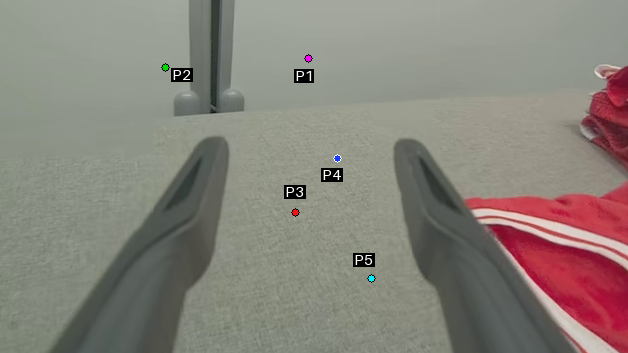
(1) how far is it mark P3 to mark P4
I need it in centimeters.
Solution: Looks like 7.7 cm.
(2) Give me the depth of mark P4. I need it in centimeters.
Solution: It's about 35.4 cm away.
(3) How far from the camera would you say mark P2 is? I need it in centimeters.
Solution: The depth is 67.2 cm.
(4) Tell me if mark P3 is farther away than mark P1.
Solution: No.
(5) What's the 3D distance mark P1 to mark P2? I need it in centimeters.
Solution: Somewhere around 23.2 cm.
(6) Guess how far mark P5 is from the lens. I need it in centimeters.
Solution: 25.6 cm.
